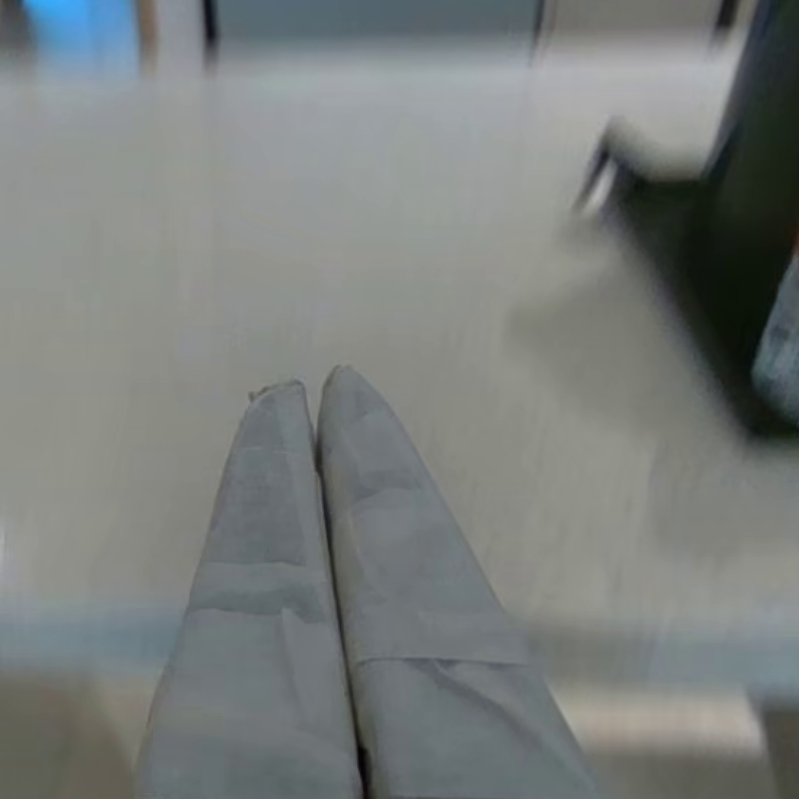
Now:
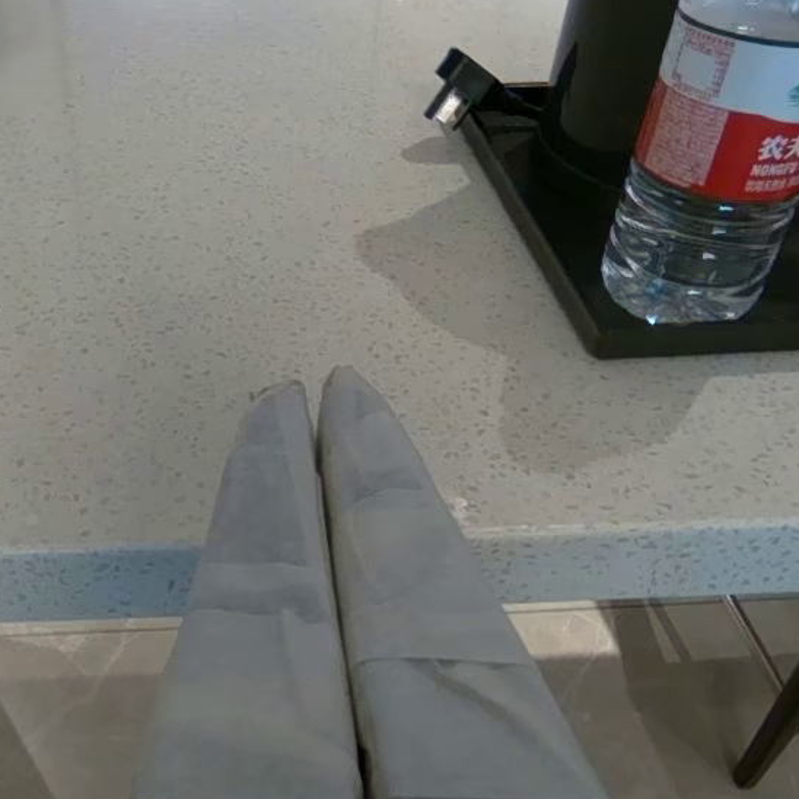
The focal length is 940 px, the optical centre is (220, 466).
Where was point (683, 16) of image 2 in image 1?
out of view
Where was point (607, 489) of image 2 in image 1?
[760, 582]
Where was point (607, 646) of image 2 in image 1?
[752, 746]
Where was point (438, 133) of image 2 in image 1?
[589, 214]
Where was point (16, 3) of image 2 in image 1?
[176, 85]
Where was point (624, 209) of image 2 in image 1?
[786, 294]
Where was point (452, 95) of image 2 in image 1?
[605, 177]
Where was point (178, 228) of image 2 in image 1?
[323, 302]
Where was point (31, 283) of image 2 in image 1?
[181, 352]
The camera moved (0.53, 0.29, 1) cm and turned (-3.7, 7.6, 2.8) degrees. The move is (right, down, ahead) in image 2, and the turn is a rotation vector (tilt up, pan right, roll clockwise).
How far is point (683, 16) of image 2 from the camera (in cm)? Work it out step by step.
In image 1: out of view, so can't triangulate
Depth by eye ≈ 32.8 cm
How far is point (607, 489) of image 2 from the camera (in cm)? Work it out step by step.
In image 1: (760, 582)
Lens distortion: too large to triangulate
Depth by eye ≈ 33.0 cm
